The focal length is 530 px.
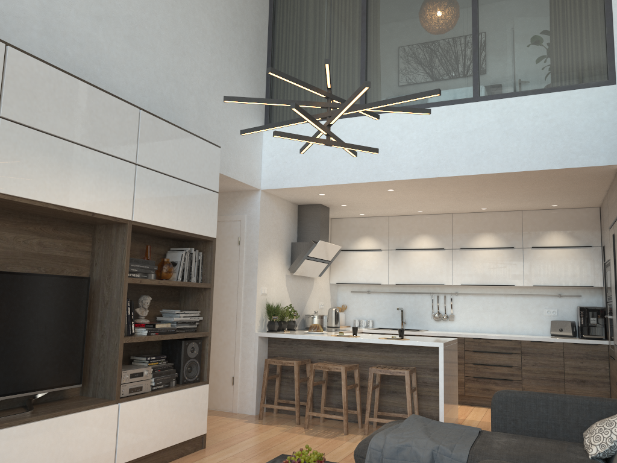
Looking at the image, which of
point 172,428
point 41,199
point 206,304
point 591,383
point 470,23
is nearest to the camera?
point 41,199

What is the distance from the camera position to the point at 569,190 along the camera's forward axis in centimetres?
553

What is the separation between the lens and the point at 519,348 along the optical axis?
628cm

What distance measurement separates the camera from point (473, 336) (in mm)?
6489

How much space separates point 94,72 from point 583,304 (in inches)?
236

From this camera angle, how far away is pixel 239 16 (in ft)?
18.4

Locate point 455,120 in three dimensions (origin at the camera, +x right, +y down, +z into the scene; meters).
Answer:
(1.40, -1.06, 5.10)

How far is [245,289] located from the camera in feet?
19.1

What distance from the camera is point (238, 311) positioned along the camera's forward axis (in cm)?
580

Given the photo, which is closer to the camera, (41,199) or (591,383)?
(41,199)

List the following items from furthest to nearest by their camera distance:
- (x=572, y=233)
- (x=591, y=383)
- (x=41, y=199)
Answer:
(x=572, y=233)
(x=591, y=383)
(x=41, y=199)

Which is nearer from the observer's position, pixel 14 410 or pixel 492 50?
pixel 14 410

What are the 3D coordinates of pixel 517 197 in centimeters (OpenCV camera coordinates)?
(233, -38, 594)

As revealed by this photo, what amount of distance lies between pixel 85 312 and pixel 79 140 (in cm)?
110

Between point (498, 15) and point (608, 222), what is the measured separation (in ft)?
7.78

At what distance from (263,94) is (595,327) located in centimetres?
483

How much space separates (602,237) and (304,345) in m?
3.70

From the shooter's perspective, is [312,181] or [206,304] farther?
[312,181]

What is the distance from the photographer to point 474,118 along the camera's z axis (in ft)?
16.5

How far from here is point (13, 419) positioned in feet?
9.27

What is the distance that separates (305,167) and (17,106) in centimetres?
325

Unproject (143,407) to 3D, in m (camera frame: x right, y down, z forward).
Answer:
(-1.12, 1.20, 3.63)

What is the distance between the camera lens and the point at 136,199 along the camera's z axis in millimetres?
3625
